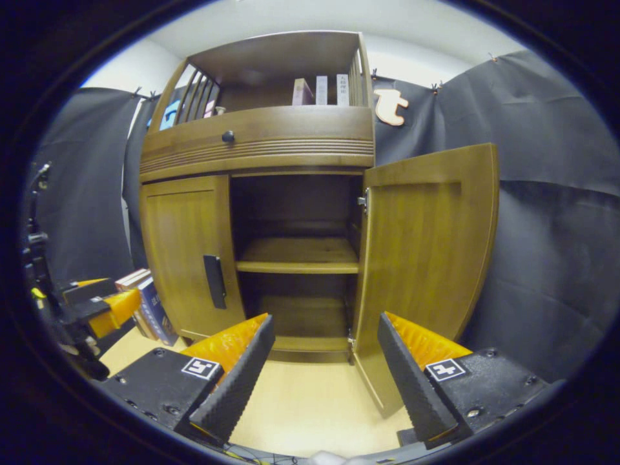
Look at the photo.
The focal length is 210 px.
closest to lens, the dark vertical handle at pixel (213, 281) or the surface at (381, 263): surface at (381, 263)
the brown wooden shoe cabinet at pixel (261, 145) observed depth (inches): 14.2
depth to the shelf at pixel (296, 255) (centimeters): 49.0
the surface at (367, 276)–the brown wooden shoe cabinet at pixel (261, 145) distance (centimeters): 35.9
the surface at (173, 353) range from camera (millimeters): 72
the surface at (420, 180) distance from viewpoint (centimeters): 19.4
